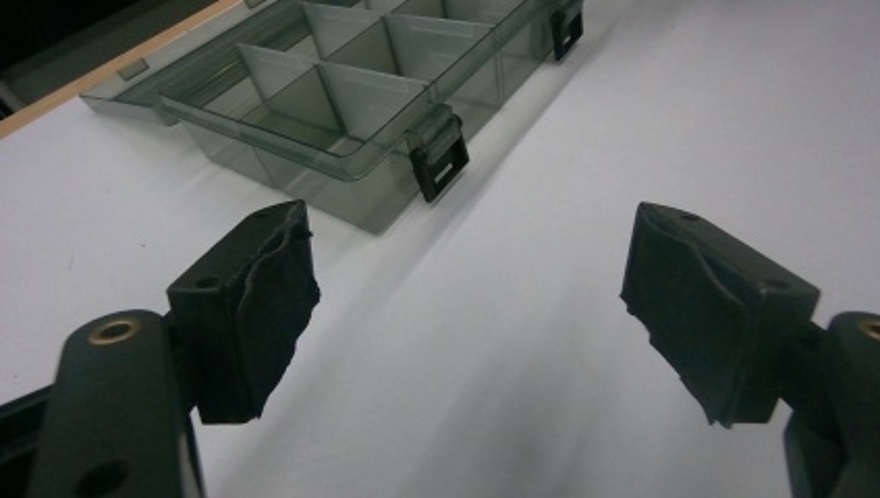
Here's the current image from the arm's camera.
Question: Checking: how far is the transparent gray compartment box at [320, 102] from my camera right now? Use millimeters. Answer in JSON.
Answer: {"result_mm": 211}

